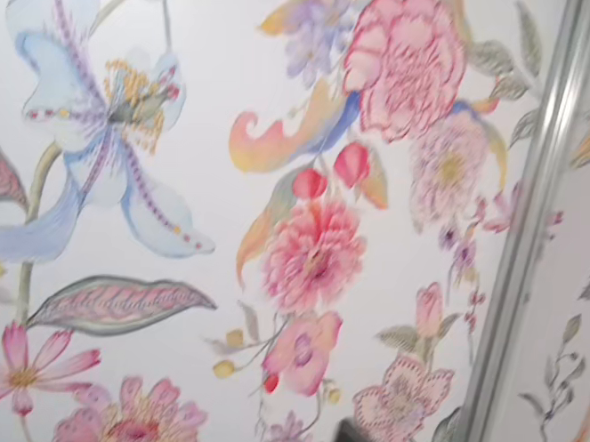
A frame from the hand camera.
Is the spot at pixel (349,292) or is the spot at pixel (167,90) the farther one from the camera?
the spot at pixel (349,292)

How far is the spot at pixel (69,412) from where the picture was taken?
522 millimeters

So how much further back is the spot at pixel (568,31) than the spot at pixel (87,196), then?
273 millimeters

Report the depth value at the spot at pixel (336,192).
640 millimeters

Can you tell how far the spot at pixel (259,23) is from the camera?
562 millimeters

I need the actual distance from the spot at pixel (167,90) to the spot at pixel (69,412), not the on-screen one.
271 millimeters

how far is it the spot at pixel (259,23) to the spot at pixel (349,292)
276 millimeters

